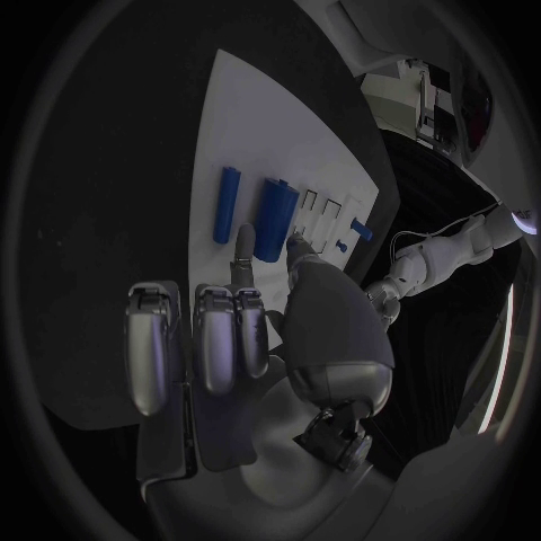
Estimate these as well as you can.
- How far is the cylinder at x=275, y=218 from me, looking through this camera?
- 5.0 inches
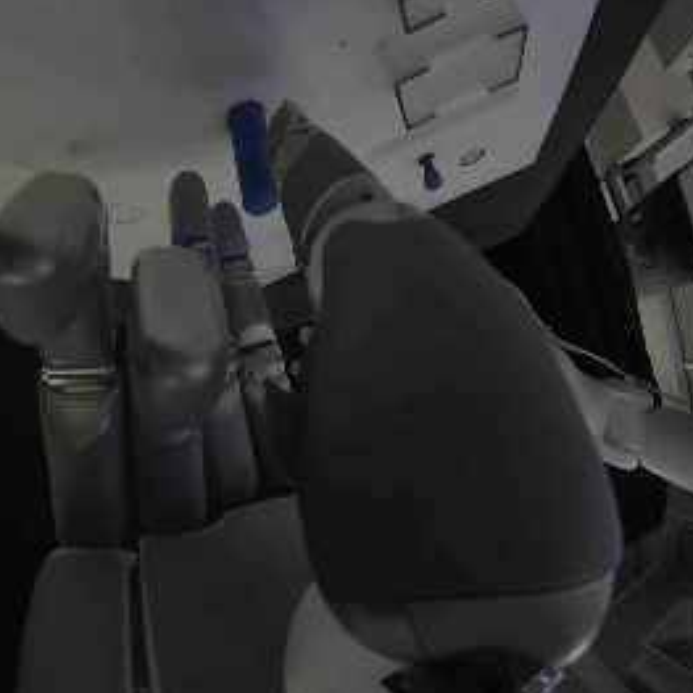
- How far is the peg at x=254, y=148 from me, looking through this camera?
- 5.1 inches
